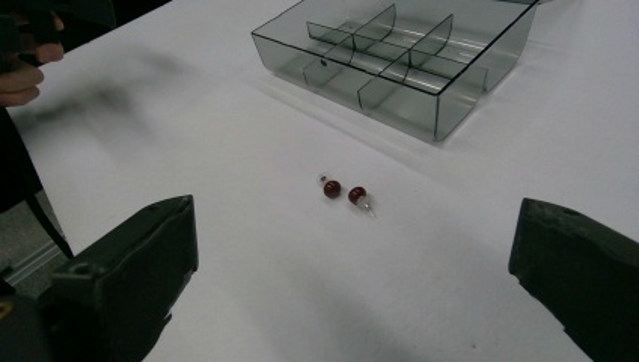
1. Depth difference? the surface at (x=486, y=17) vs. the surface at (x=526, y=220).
0.17 m
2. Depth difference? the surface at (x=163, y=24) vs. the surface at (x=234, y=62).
0.13 m
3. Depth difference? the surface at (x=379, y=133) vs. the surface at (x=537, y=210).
0.16 m
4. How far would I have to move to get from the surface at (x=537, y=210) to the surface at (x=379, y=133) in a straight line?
0.16 m
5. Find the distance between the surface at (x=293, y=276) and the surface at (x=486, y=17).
0.24 m
